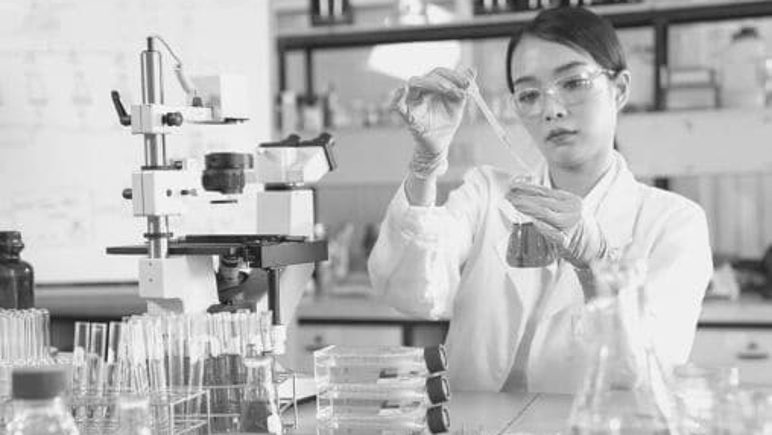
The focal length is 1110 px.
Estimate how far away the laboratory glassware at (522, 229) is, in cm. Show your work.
Endpoints: (474, 80), (529, 268)
Physical size ~ 37.8 cm
Size in pixels = sqrt((529 - 474)**2 + (268 - 80)**2) = 196 px
Distance from the camera = focal length * physical size / size in pixels = 1110 * 37.8 / 196 = 214.1 cm
